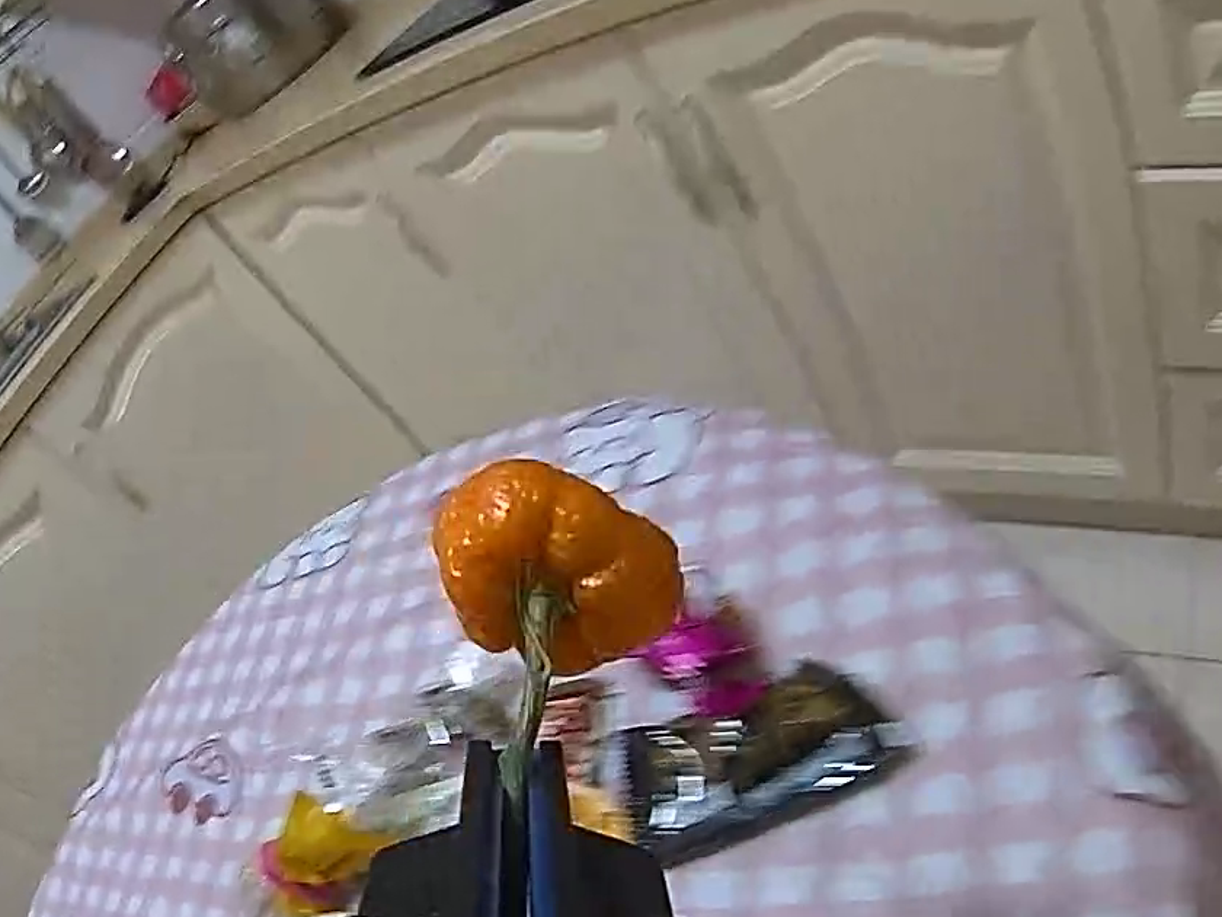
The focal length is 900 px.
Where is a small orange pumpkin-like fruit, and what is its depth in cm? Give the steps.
Position in the image: (521, 530)
Edges: (434, 521), (670, 622)
Size in pixels = sqrt((670 - 434)^2 + (622 - 521)^2) = 257 px
Real size: about 3.8 cm
Distance from the camera = focal length * real size / size in pixels = 900 * 3.8 / 257 = 13.3 cm
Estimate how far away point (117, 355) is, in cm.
120.0
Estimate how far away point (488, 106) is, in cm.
85.7
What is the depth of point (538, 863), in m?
0.098
